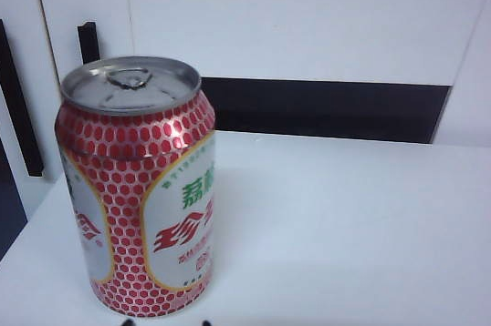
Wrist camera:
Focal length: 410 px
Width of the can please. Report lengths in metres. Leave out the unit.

0.060

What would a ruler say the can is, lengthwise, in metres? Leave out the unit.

0.123

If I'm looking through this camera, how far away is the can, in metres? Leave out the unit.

0.155

